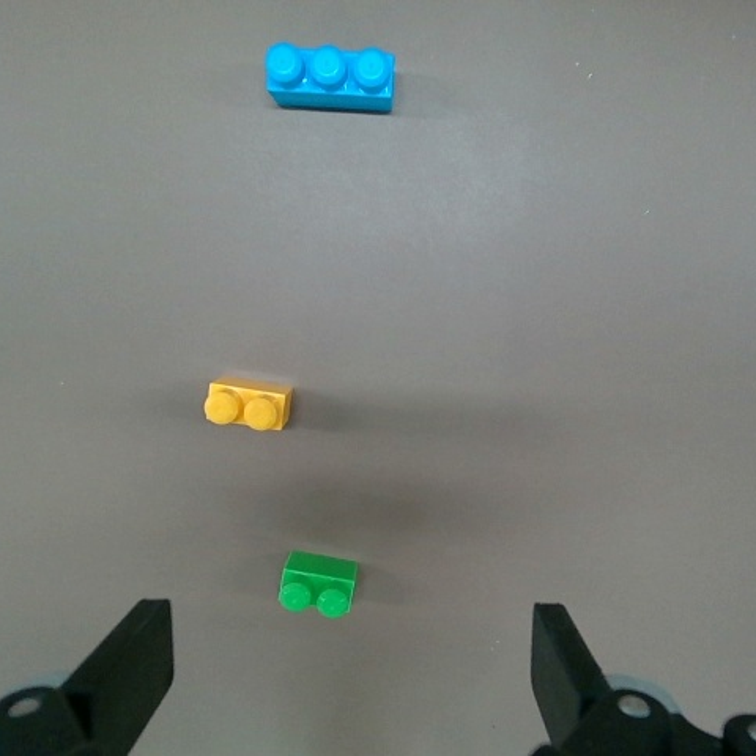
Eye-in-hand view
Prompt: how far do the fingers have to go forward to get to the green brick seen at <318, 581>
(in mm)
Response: 350 millimeters

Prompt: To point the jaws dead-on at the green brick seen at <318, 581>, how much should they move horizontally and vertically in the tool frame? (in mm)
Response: Left 55 millimeters / down 139 millimeters

